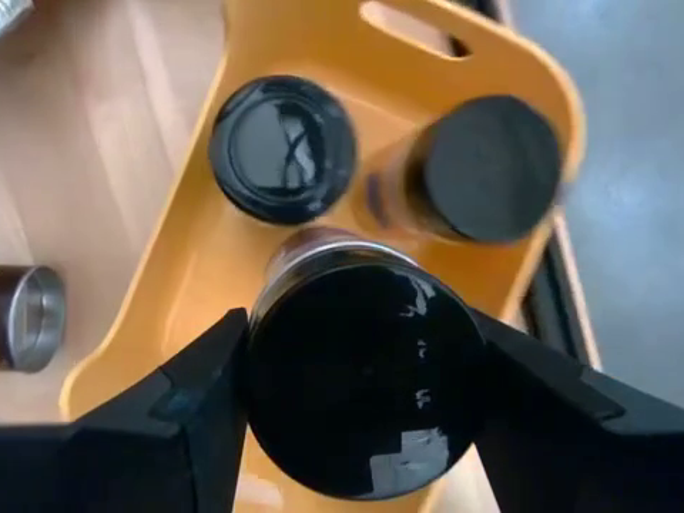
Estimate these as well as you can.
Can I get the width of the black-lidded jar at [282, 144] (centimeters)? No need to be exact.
4
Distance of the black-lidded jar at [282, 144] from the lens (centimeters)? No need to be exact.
14
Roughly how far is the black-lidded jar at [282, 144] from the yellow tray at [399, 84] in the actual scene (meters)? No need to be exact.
0.11
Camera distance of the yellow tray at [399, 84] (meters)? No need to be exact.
0.23
